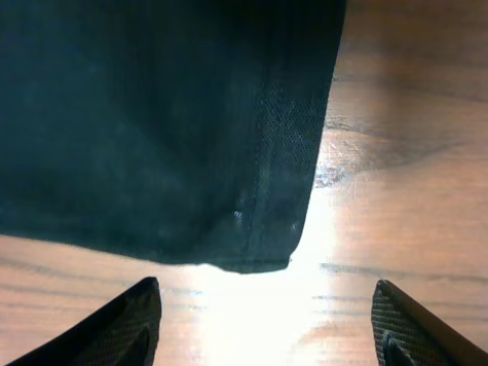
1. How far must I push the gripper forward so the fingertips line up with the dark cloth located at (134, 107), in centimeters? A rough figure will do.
3 cm
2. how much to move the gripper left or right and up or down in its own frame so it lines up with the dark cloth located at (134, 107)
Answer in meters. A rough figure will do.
0.04 m left, 0.05 m up
